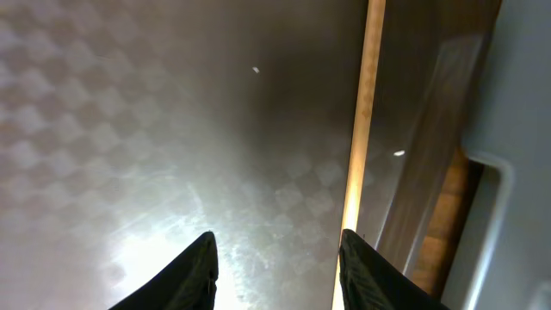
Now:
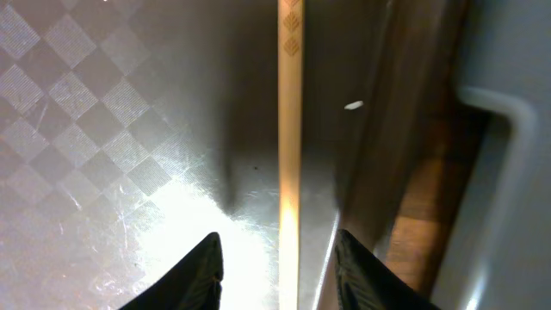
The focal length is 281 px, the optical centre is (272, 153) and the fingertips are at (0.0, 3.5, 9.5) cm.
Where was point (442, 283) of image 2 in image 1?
[449, 288]
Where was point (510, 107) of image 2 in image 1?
[498, 163]
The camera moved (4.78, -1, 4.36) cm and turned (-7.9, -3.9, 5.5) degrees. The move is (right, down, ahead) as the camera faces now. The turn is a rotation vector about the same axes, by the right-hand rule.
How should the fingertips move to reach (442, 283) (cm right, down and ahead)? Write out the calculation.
Same point in image 1: (449, 288)
Lens distortion: small
With the camera's turn undone = (449, 288) rotated by (7.9, 3.9, -5.5) degrees = (477, 230)
Shift in y = 230 − 283 = -53 px
Pixels from centre = 230 − 153 = 77 px
Depth = (focal length × move down − pixels from centre × move ahead) ÷ shift = (281 × (-1) − 77 × 4.36) ÷ (-53) = (-281 − 335.72) ÷ (-53) = -616.72 ÷ (-53) = 11.6 cm
Right of the camera ≈ 7.1 cm
Down from the camera ≈ 5.5 cm
From the fingertips = (right, down, depth) − fingertips = (7.1, 5.5, 11.6) − (0.0, 3.5, 9.5) = (7.1, 2.0, 2.1) cm
Between the fingers? no
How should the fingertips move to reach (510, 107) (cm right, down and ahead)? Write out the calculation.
Same point in image 1: (498, 163)
Lens distortion: small, but the shift is too small to rely on once the turn is undone
Estimated depth ≈ 7.5 cm
Right of the camera = (x − centre x) × depth ÷ focal length = (510 − 272) × 7.5 ÷ 281 = 6.4 cm
Down from the camera = (y − centre y) × depth ÷ focal length = (107 − 153) × 7.5 ÷ 281 = -1.2 cm
From the fingertips = (right, down, depth) − fingertips = (6.4, -1.2, 7.5) − (0.0, 3.5, 9.5) = (6.4, -4.7, -2.0) cm
Between the fingers? no
